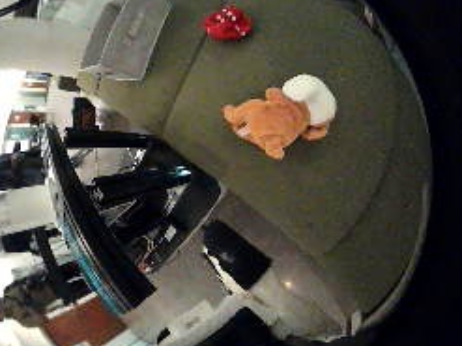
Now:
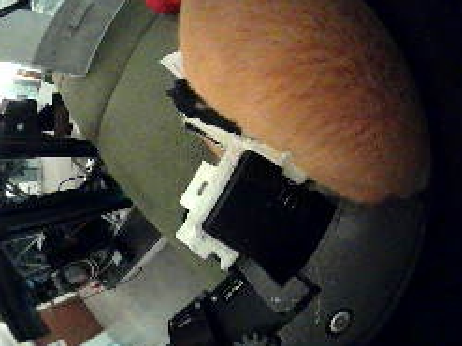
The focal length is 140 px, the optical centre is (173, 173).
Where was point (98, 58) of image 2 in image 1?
[153, 66]
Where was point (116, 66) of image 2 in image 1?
[178, 73]
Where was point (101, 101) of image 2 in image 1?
[168, 99]
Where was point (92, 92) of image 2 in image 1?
[154, 92]
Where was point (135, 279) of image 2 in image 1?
[170, 266]
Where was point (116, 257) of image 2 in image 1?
[171, 231]
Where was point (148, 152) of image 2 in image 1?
[220, 132]
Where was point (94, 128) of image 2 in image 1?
[160, 120]
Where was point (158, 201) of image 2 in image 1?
[229, 162]
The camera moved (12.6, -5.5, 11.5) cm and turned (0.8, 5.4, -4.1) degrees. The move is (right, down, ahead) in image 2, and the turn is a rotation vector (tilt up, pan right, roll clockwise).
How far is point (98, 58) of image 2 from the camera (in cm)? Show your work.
Match in image 1: (153, 66)
Lens distortion: too large to triangulate
Depth ≈ 28.1 cm
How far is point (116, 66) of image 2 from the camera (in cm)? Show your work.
Match in image 1: (178, 73)
Lens distortion: too large to triangulate
Depth ≈ 24.4 cm
